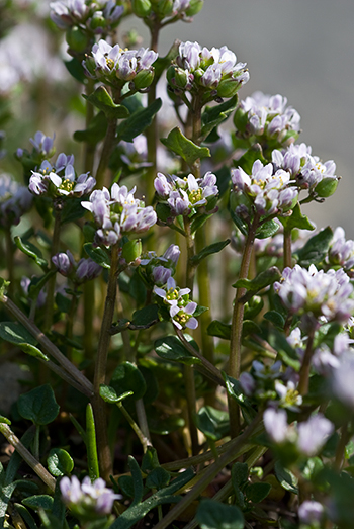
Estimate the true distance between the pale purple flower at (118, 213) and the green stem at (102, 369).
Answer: 3.2 centimeters
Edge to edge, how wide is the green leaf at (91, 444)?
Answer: 0.2 centimeters
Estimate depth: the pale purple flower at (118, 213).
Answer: 17.3 centimeters
